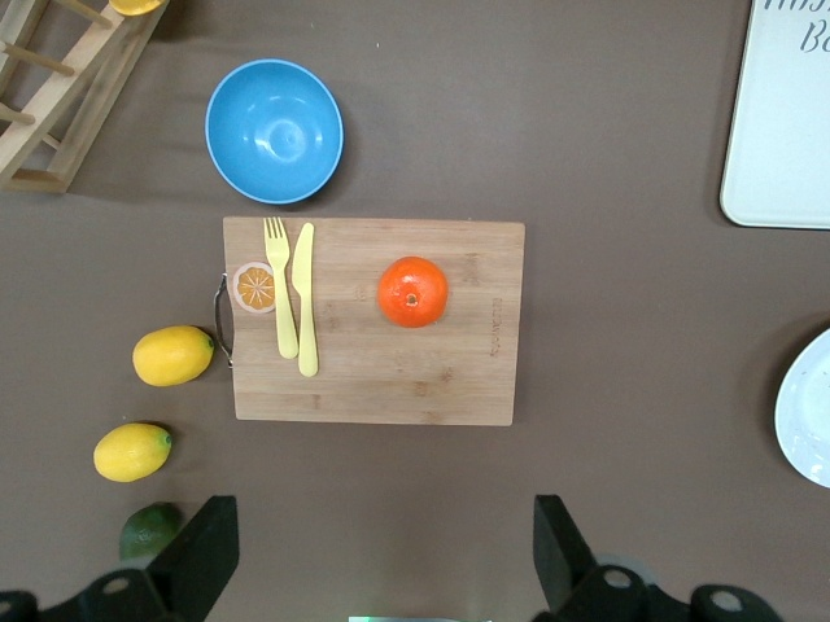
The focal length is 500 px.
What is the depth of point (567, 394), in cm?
59.9
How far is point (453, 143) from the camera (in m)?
0.542
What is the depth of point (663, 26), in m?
0.518
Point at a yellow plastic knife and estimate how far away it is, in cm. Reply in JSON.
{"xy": [301, 271], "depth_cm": 55.5}
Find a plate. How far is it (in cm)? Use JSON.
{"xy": [802, 407], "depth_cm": 59.3}
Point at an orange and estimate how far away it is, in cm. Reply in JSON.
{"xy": [413, 290], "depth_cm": 50.5}
